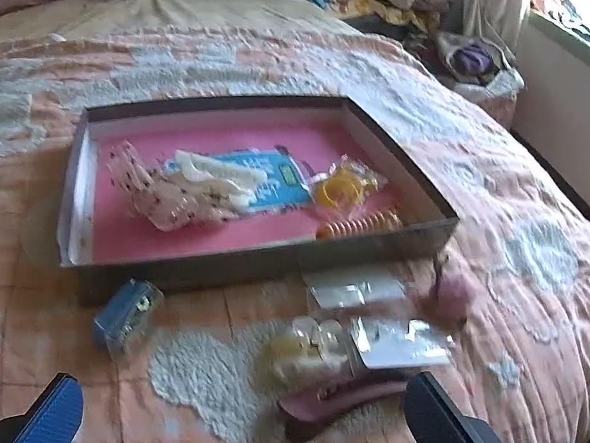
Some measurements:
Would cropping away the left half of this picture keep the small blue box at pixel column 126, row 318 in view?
No
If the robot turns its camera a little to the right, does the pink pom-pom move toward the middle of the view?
Yes
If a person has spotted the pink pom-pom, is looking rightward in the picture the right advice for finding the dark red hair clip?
No
